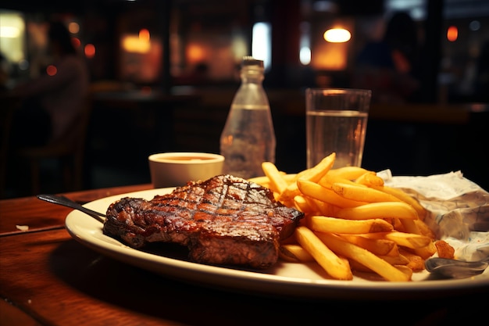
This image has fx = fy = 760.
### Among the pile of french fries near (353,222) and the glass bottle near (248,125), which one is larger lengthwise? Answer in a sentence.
Comparing the pile of french fries near (353,222) and the glass bottle near (248,125), the one that measures more along its longest axis is the pile of french fries.

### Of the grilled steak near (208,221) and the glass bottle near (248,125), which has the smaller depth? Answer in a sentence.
In the comparison between the grilled steak near (208,221) and the glass bottle near (248,125), the closer to the camera is the grilled steak.

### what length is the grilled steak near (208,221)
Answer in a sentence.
End to end, the grilled steak near (208,221) spans about 16.8 cm.

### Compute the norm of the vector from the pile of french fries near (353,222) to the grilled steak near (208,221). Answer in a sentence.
The grilled steak near (208,221) lies at a distance from the pile of french fries near (353,222) of about 13.1 cm.

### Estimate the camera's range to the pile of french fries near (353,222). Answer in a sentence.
Looking through the camera, the pile of french fries near (353,222) is about 68.6 cm away.

